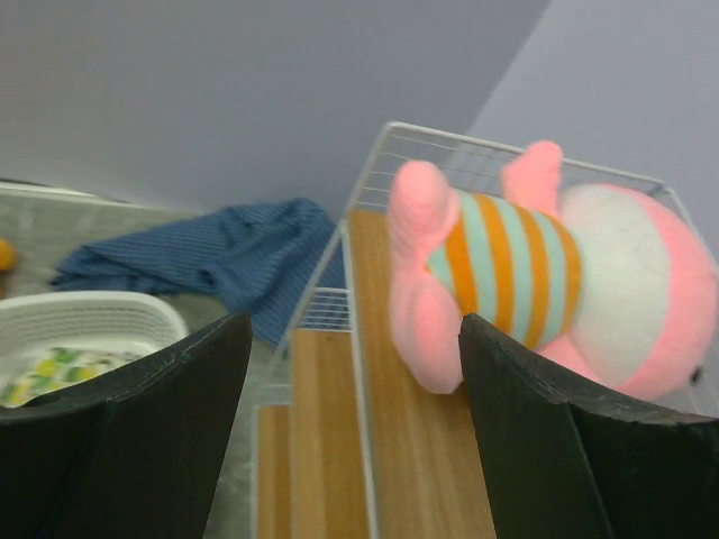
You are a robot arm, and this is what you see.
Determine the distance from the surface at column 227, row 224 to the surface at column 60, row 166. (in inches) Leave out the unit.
10
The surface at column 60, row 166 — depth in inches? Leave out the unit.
25
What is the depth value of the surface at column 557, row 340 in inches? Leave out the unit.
8
